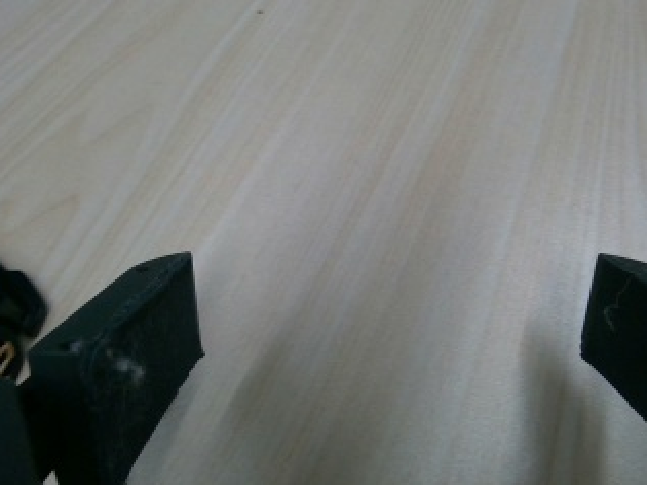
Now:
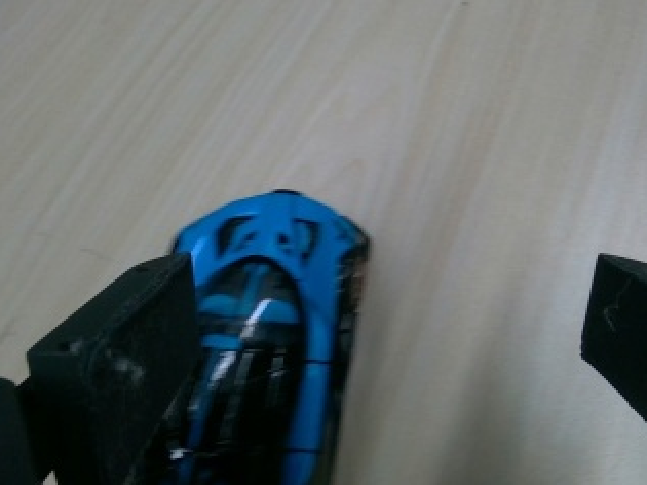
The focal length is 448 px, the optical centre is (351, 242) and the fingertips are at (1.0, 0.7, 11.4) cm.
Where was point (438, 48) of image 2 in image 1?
[214, 60]
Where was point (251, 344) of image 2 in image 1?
out of view
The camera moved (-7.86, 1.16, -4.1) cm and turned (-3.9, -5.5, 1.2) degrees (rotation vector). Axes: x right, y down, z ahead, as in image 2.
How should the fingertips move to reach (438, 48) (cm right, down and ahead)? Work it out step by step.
Match in image 1: (214, 60)
Lens distortion: small
Without the rotation = (214, 60) rotated by (3.9, 5.5, -1.2) degrees = (252, 31)
Disparity in x = 252 - 438 = -186 px
Pixels from centre = 252 - 351 = -99 px
Depth = (focal length × move right - pixels from centre × move ahead) / disparity = (448 × (-7.86) - (-99) × (-4.1)) / (-186) = (-3521.28 - 405.9) / (-186) = -3927.18 / (-186) = 21.1 cm
Right of the camera = (x - centre x) × depth / focal length = (438 - 351) × 21.1 / 448 = 4.1 cm
Down from the camera = (y - centre y) × depth / focal length = (48 - 242) × 21.1 / 448 = -9.1 cm
Offset = (right, down, depth) - fingertips = (4.1, -9.1, 21.1) - (1.0, 0.7, 11.4) = (3.1, -9.8, 9.7) cm
Between the fingers? no
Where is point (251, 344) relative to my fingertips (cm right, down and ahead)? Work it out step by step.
Match in image 1: out of view, so can't triangulate
Depth by eye ≈ 13.1 cm
Right of the camera = (x - centre x) × depth / focal length = (251 - 351) × 13.1 / 448 = -2.9 cm
Down from the camera = (y - centre y) × depth / focal length = (344 - 242) × 13.1 / 448 = 3.0 cm
Offset = (right, down, depth) - fingertips = (-2.9, 3.0, 13.1) - (1.0, 0.7, 11.4) = (-3.9, 2.3, 1.7) cm
Between the fingers? no
